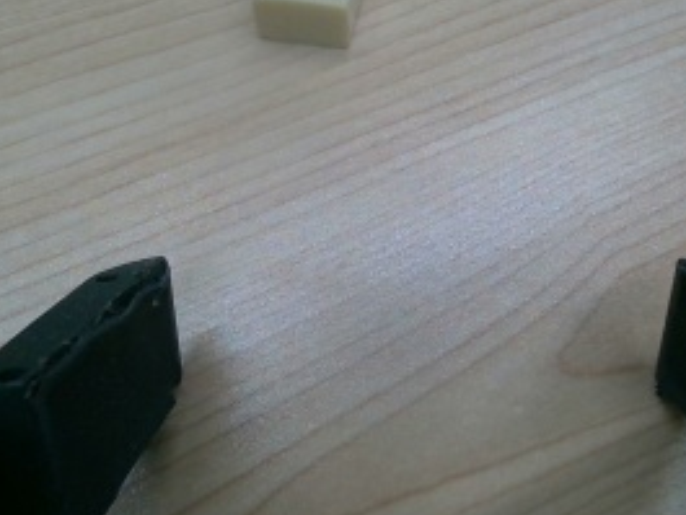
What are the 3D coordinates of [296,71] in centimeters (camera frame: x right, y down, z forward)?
(-1.1, -4.4, 13.4)

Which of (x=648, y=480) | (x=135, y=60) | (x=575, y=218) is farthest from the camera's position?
(x=135, y=60)

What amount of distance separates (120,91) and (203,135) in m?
0.025

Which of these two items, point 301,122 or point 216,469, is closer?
point 216,469

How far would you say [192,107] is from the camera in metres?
0.129

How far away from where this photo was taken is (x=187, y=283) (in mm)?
110

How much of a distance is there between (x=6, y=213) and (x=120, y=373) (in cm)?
6.5

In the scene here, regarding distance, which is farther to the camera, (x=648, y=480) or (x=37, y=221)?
(x=37, y=221)

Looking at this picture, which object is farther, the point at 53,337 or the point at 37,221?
the point at 37,221

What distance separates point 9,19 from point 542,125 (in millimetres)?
135

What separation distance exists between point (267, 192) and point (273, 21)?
45 mm

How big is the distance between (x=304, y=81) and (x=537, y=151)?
0.183 ft

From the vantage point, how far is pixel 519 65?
13.3 cm

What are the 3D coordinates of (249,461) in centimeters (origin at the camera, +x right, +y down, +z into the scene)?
(-1.5, 3.4, 9.4)

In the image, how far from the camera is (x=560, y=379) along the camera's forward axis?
99 mm

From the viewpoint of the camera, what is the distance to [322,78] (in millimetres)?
133

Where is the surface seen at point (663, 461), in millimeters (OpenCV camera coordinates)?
(54, 34, 92)

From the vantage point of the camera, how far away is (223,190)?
11.9 centimetres

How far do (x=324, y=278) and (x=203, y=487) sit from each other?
0.042 m

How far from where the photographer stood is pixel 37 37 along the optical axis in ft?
0.463

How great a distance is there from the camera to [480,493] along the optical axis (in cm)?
9.1

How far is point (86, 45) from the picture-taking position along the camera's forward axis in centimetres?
13.9

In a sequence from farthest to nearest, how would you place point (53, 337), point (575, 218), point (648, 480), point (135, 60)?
point (135, 60) → point (575, 218) → point (648, 480) → point (53, 337)
